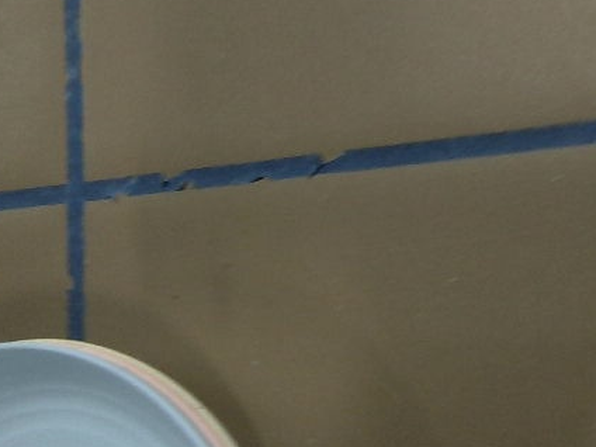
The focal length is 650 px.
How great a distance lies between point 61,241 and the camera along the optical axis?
0.337 m

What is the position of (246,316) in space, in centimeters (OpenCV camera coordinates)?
(-2.4, 4.4, 30.7)

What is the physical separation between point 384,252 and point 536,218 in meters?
0.068

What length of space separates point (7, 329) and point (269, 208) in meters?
0.148

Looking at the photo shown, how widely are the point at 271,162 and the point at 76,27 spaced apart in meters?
0.131

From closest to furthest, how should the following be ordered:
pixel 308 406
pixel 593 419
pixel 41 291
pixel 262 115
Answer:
1. pixel 593 419
2. pixel 308 406
3. pixel 262 115
4. pixel 41 291

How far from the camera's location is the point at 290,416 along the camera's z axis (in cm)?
29.7

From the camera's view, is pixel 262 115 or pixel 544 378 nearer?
pixel 544 378

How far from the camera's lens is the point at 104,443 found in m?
0.307

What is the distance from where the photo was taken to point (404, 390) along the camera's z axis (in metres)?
0.285

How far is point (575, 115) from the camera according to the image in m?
0.277

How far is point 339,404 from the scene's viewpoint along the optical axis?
29.2 cm

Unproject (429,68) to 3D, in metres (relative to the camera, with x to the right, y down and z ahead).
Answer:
(0.061, -0.072, 0.296)

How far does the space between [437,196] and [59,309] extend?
0.194 metres

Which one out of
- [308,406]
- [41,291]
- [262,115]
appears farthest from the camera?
[41,291]

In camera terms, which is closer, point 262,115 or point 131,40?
point 262,115

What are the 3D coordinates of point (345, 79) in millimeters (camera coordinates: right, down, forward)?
(22, -68, 306)

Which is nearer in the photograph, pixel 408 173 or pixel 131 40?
pixel 408 173

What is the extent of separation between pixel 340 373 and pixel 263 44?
0.161 m

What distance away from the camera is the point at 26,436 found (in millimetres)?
317

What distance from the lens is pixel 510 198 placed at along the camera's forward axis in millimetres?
281

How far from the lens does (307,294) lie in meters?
0.301

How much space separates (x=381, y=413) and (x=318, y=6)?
193 mm
